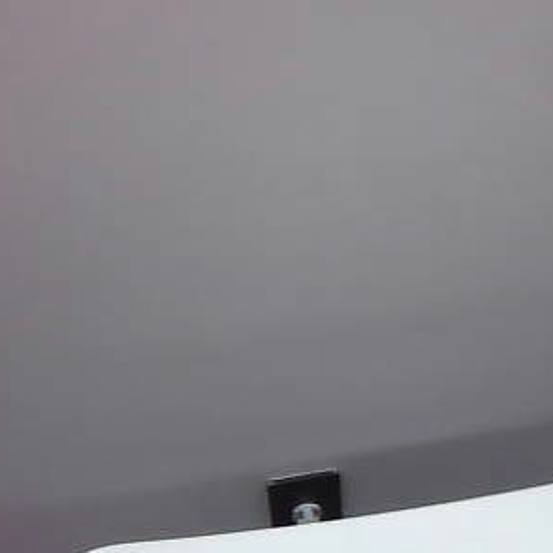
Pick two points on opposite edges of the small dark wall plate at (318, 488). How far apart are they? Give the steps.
Physical size ≈ 8.3 cm
Opposite edges: (270, 502), (339, 493)
Apparent size = √((339 − 270)² + (502 − 493)²) = 70 px
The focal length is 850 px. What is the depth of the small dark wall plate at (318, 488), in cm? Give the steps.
Distance from the camera = focal length × physical size ÷ apparent size = 850 × 8.3 ÷ 70 = 100.8 cm
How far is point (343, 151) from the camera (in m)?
0.773
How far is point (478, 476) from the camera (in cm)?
107.2
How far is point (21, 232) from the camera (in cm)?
75.1
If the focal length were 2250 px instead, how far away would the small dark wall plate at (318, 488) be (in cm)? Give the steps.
Distance from the camera = focal length × physical size ÷ apparent size = 2250 × 8.3 ÷ 70 = 266.8 cm
